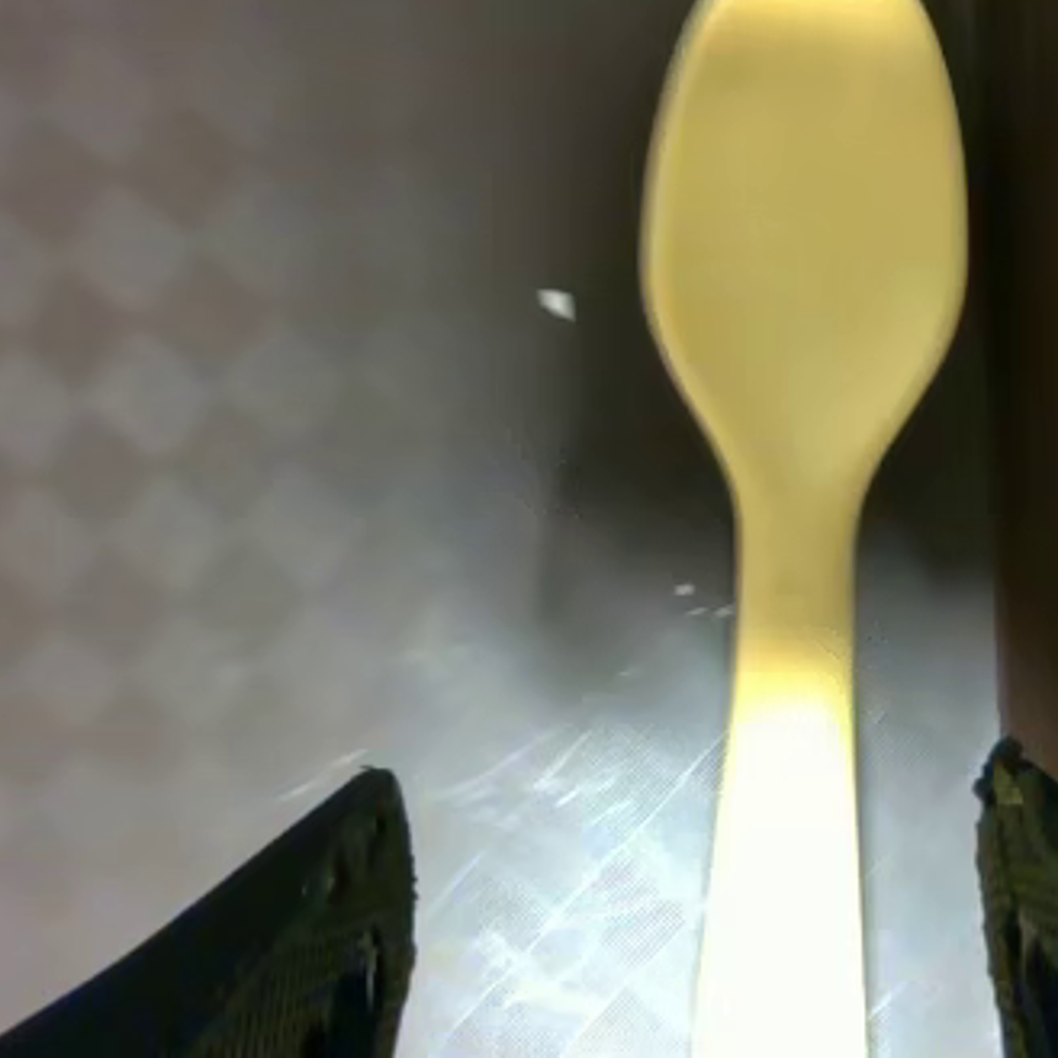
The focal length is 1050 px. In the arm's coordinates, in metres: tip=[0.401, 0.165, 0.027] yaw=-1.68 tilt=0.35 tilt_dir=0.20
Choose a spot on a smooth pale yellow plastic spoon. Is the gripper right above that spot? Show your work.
Smooth pale yellow plastic spoon: pixel (802, 204)
Spot straight below the gripper: (703, 737)
Gap right in the picture ≈ 0.011 m
Gap up in the picture ≈ 0.062 m
Picture right, in the arm's axes = (cos(yaw), sin(yaw)) = (cos(-1.68), sin(-1.68)) = (-0.109, -0.994)
Picture up, in the arm's axes = (-sin(yaw), cos(yaw)) = (0.994, -0.109)
Move = gap right × picture right + gap up × picture up = 0.011 × (-0.109, -0.994) + 0.062 × (0.994, -0.109) = (0.060, -0.018) m
New position = tip + move = (0.401, 0.165) + (0.060, -0.018) = (0.461, 0.147) m
Length of the move = √(0.060² + (-0.018)²) = 0.063 m
Lined up (within 0.02 m)? 0.063 ≥ 0.02, so no
